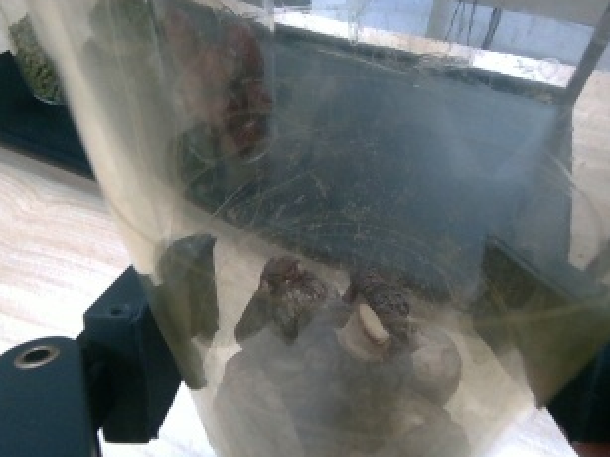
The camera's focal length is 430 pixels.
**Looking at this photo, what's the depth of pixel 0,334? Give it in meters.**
Approximately 0.173 m

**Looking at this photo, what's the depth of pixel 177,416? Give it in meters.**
Approximately 0.153 m

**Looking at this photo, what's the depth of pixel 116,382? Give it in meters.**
Approximately 0.072 m

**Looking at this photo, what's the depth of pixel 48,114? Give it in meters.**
Approximately 0.263 m

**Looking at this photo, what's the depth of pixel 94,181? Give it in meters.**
Approximately 0.236 m

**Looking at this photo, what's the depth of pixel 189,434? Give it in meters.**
Approximately 0.149 m

